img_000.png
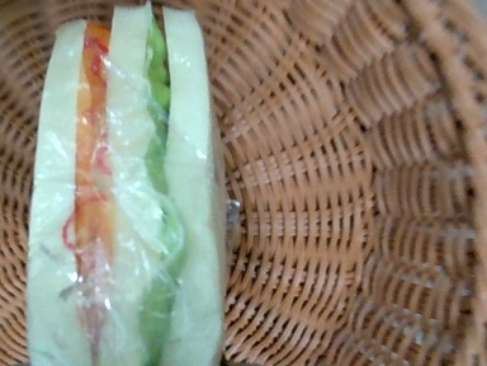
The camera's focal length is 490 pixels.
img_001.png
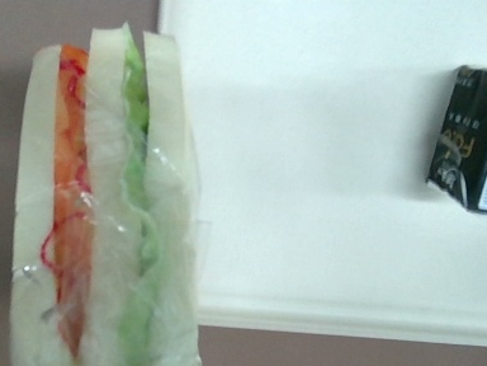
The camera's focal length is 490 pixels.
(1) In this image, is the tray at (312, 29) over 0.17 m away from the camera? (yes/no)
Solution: Yes.
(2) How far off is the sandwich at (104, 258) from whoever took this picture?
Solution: I'd say 0.112 m.
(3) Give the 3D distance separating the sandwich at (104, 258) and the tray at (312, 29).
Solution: It comes to 0.221 m.
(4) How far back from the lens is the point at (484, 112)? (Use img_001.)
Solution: About 0.270 m.
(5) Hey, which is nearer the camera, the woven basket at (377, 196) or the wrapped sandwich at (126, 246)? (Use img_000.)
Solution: The closer one is the wrapped sandwich.
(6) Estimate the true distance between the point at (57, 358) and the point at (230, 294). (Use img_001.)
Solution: They're about 0.236 m apart.
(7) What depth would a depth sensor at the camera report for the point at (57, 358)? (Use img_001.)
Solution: It's 0.103 m away.
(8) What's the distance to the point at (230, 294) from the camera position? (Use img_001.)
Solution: Roughly 0.333 m from the viewpoint.
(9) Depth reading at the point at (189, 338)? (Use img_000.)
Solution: Roughly 0.112 m from the viewpoint.
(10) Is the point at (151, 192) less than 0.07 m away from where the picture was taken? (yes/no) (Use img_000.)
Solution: No.
